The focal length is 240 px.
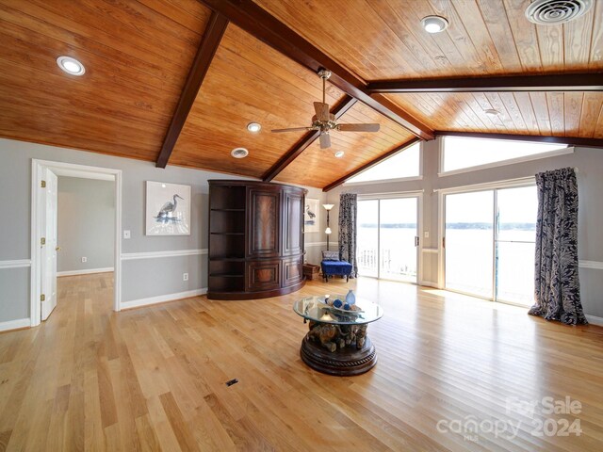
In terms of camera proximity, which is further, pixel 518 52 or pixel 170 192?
pixel 170 192

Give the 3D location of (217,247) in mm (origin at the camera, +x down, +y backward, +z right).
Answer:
(413, -4684, -1641)

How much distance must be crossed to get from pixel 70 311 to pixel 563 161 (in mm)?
7726

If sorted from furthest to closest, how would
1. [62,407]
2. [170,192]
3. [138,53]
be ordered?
[170,192], [138,53], [62,407]

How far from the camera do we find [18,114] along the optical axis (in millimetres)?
2705

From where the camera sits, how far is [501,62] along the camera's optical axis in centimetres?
221

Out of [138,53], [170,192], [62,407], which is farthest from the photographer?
[170,192]

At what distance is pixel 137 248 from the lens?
3857mm

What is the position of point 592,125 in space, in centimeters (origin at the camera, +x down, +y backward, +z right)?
(-122, -291, 352)

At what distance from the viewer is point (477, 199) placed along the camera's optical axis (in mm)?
4574

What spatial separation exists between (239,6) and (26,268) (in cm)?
396

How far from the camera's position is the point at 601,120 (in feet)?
9.03

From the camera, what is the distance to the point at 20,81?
7.80 ft

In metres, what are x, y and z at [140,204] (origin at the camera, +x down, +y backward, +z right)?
(-0.34, -3.88, -2.59)

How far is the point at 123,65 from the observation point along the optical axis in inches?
95.0

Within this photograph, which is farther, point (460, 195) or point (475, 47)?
point (460, 195)

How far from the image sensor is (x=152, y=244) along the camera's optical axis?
13.1ft

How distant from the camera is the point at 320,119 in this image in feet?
8.47

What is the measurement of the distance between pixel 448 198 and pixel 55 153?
662 centimetres

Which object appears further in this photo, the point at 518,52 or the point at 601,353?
the point at 601,353

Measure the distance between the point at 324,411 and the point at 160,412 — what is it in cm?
118

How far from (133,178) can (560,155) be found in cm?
654

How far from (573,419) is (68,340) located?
4.73 m
